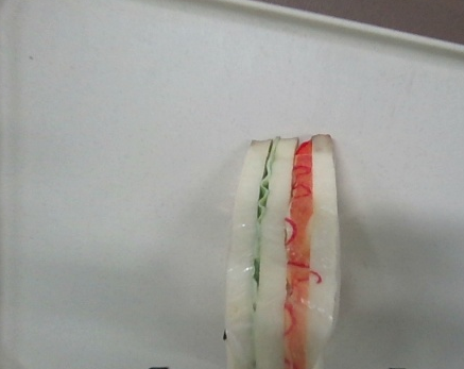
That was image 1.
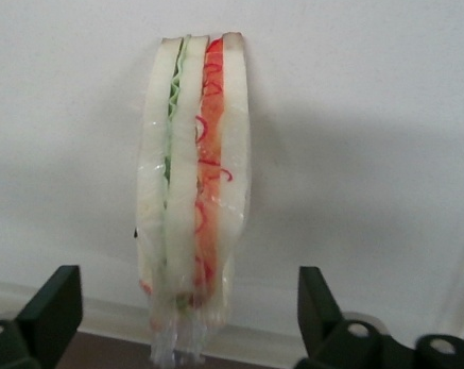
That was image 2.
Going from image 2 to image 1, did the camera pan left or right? left
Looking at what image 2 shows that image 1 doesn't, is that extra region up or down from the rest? down
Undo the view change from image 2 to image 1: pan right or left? right
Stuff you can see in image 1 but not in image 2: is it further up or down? up
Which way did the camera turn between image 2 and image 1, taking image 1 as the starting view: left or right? right
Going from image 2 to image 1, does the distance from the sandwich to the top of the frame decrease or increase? increase
